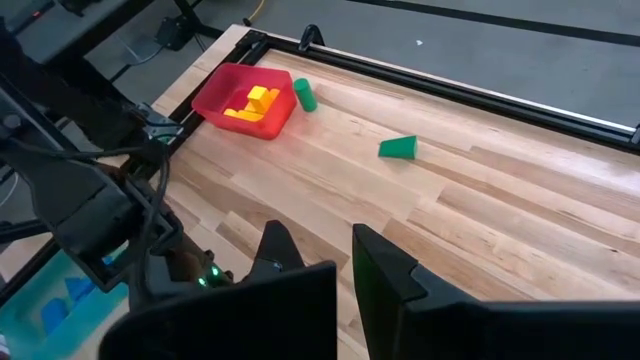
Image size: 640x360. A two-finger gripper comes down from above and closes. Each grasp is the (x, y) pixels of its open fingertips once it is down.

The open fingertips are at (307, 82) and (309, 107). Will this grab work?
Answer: Yes

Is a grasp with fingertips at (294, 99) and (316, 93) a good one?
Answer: Yes

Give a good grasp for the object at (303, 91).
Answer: [[294, 100], [316, 91]]

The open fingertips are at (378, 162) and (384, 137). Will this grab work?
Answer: No

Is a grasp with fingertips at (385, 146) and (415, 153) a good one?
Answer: No

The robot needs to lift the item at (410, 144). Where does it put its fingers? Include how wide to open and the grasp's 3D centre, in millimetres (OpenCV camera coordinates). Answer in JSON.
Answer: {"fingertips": [[404, 133], [406, 168]], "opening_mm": 68, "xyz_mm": [129, -49, 531]}

